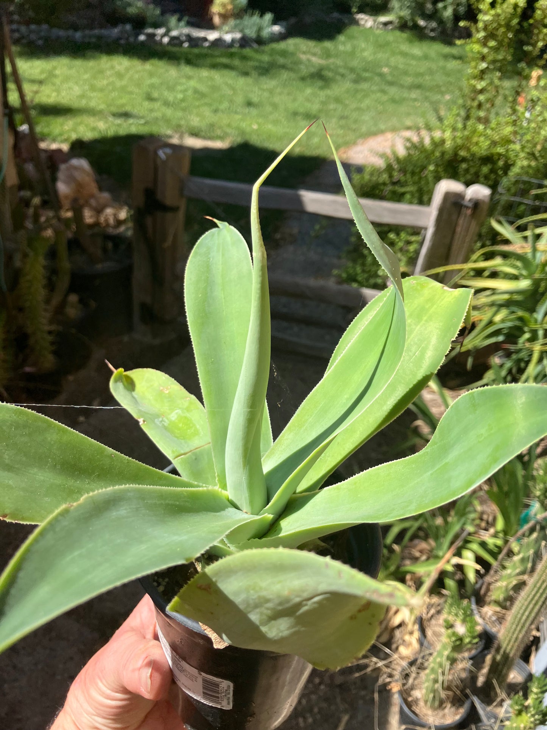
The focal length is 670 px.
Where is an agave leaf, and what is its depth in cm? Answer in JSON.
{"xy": [251, 378], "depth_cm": 48.6}
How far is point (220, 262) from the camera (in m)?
0.560
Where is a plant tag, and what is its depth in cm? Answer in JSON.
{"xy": [198, 680], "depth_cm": 54.2}
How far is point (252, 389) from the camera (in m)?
0.489
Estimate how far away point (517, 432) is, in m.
0.448
